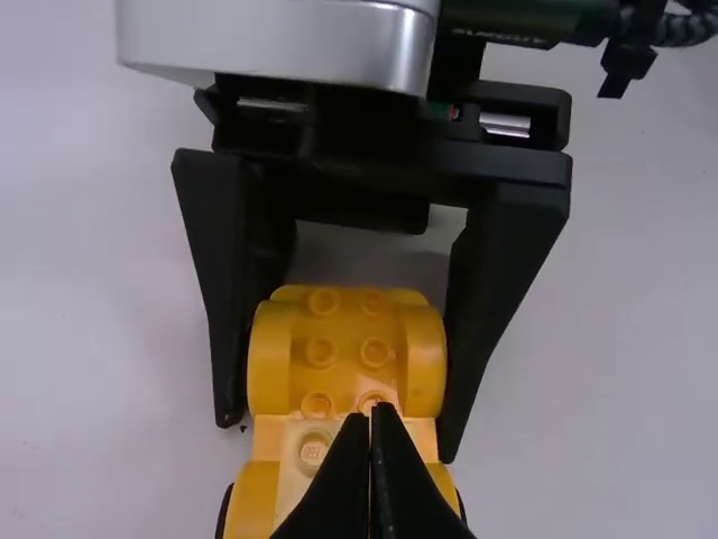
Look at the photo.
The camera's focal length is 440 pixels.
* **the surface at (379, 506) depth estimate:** 6 cm
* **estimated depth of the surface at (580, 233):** 19 cm
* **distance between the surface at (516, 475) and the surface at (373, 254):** 9 cm
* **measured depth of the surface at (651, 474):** 14 cm
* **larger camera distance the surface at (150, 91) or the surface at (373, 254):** the surface at (150, 91)
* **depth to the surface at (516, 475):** 14 cm
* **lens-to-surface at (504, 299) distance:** 11 cm
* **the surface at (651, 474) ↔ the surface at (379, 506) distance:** 13 cm
